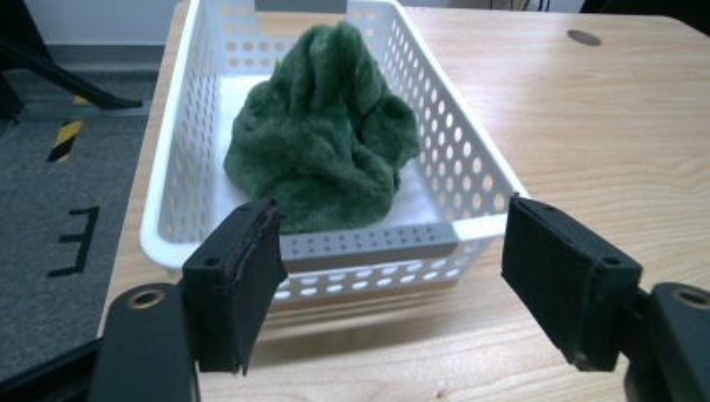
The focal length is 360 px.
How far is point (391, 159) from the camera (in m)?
0.220
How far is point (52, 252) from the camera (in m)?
0.829
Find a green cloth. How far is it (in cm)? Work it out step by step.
Location: (324, 133)
Edges: (268, 80), (391, 203)
Size in pixels = sqrt((391 - 268)**2 + (203 - 80)**2) = 174 px
True size ~ 10.3 cm
Depth = focal length * true size / size in pixels = 360 * 10.3 / 174 = 21.3 cm
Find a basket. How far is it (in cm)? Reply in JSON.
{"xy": [452, 143], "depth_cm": 23.3}
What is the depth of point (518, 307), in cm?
22.1
